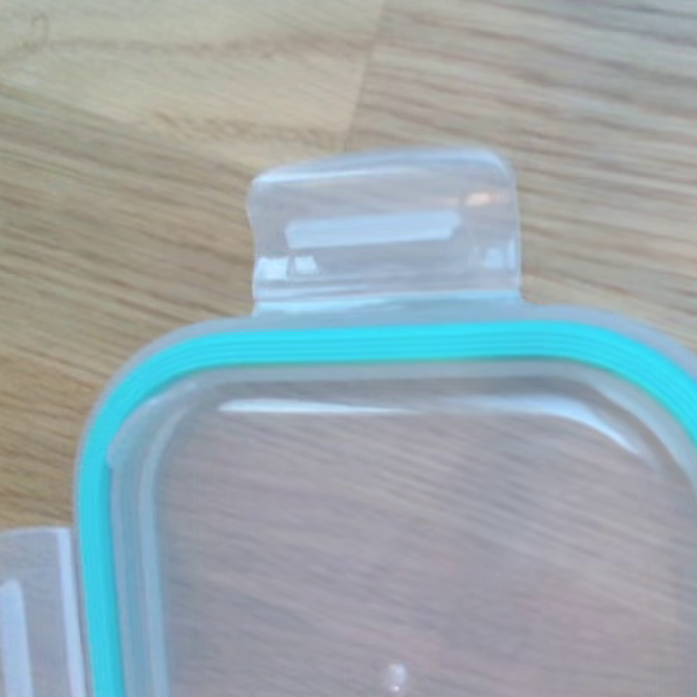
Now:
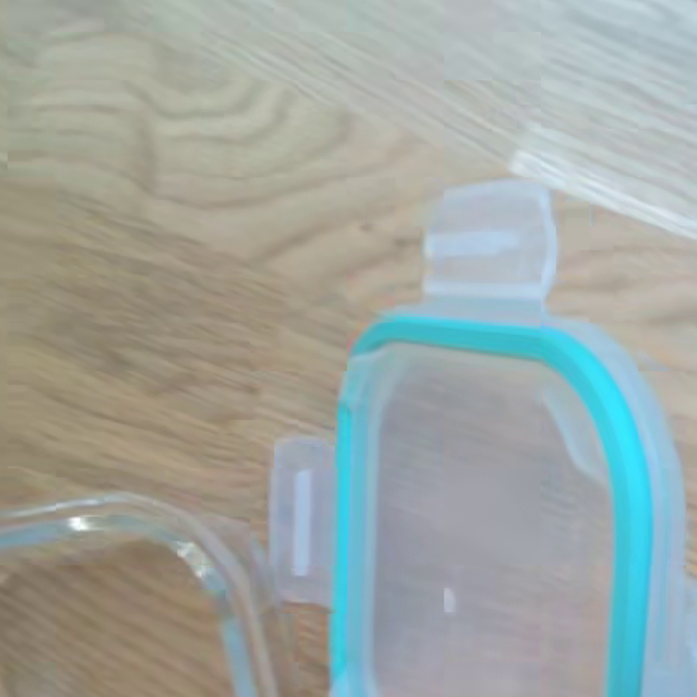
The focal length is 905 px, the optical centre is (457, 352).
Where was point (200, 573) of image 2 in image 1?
out of view
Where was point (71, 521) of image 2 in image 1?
out of view
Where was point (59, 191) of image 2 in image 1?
out of view
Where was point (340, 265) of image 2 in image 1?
out of view
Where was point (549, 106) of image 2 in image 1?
out of view
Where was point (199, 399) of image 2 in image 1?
out of view
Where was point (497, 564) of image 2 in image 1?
out of view
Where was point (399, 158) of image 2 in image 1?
out of view
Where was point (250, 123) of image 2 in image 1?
out of view
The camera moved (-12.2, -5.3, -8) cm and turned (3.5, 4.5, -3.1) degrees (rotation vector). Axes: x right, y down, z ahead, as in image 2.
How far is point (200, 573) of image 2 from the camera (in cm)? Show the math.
In image 1: out of view, so can't triangulate
Depth by eye ≈ 27.6 cm
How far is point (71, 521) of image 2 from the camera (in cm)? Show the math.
In image 1: out of view, so can't triangulate
Depth by eye ≈ 28.5 cm
